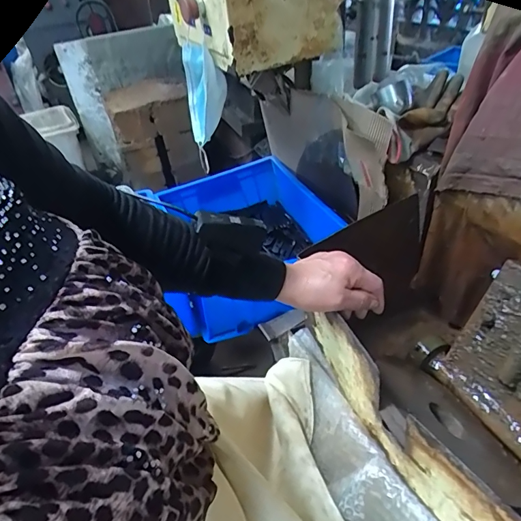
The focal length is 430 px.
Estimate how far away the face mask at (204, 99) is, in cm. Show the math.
Edge pixels: (190, 41), (208, 174)
Real span ≈ 23.7 cm
Span in the image = √((208 − 190)² + (174 − 41)²) = 134 px
Depth = focal length × real span / span in the image = 430 × 23.7 / 134 = 76.1 cm
